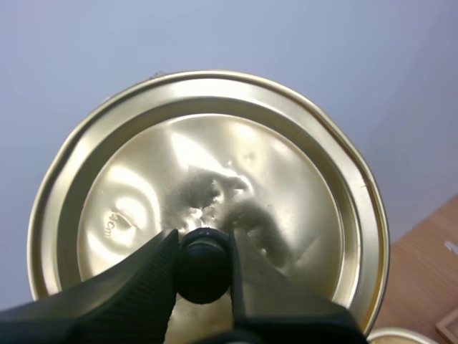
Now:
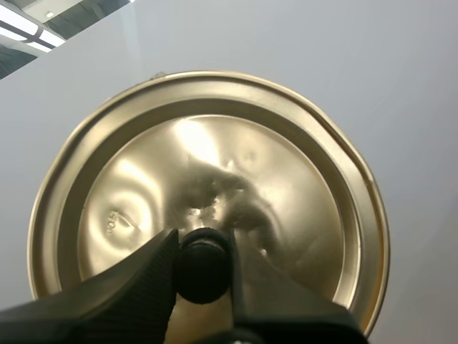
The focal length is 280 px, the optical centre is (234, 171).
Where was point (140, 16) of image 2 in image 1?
out of view
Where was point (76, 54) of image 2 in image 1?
out of view
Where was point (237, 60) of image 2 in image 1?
out of view
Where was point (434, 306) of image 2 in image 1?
hidden
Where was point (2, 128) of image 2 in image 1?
out of view
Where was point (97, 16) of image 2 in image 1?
out of view
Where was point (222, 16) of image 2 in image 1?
out of view
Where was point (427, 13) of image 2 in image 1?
out of view
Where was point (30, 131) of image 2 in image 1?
out of view
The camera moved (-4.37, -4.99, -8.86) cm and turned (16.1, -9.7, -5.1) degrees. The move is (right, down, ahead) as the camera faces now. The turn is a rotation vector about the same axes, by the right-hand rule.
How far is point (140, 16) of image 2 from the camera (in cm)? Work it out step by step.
In image 1: out of view, so can't triangulate
Depth ~ 43.0 cm
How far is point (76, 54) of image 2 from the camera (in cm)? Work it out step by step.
In image 1: out of view, so can't triangulate
Depth ~ 42.9 cm
